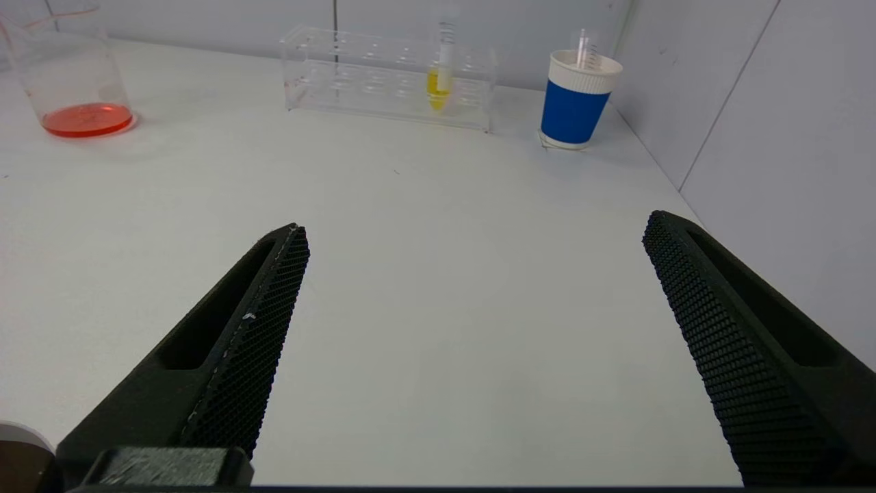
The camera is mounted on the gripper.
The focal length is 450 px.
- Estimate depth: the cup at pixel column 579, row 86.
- Maybe 460 mm.
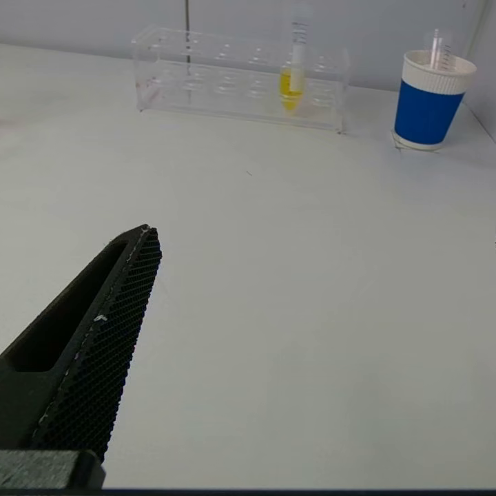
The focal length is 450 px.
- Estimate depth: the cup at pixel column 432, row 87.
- Maybe 460 mm.
